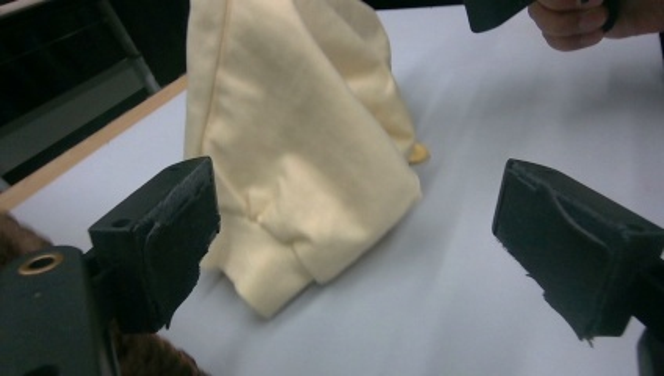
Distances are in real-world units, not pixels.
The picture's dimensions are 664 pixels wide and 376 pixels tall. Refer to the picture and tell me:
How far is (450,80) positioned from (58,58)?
1790 mm

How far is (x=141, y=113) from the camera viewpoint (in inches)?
18.96

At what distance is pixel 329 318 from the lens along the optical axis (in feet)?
0.600

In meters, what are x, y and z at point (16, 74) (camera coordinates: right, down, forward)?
(-1.267, -0.457, 1.356)

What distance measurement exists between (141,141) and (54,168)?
13.3 centimetres

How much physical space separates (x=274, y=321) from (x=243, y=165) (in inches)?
3.48

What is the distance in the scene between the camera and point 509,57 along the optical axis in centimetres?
35.6

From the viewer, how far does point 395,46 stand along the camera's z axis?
0.436 m

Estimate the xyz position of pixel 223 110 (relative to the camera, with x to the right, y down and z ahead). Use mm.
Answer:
(-57, -41, 178)

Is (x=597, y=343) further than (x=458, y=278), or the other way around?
(x=458, y=278)

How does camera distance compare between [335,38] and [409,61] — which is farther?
[409,61]

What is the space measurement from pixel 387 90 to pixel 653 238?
18.7cm

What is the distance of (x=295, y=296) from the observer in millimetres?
196

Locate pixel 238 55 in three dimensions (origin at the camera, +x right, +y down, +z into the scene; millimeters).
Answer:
(-46, -65, 167)

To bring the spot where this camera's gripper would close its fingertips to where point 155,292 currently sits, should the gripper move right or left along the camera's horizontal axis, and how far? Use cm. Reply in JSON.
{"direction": "left", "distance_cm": 4.0}

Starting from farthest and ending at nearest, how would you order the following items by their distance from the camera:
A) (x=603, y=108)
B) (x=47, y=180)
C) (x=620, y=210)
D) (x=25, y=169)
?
1. (x=25, y=169)
2. (x=47, y=180)
3. (x=603, y=108)
4. (x=620, y=210)

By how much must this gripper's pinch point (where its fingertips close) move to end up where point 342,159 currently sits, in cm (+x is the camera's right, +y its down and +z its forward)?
(0.1, -1.1, 7.5)

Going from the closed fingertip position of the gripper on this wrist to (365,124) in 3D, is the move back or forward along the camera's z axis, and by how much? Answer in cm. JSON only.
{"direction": "forward", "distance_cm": 7.0}

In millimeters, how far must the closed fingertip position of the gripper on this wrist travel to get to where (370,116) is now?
82

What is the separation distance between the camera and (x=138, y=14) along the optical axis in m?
1.781

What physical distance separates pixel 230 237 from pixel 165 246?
0.129m

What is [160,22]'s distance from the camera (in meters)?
1.935

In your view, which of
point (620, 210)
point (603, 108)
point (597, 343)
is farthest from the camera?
point (603, 108)

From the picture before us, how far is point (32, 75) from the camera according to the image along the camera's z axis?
140.3cm

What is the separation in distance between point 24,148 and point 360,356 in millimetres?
1764

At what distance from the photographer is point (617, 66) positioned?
305 mm

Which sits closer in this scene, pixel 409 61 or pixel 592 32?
pixel 592 32
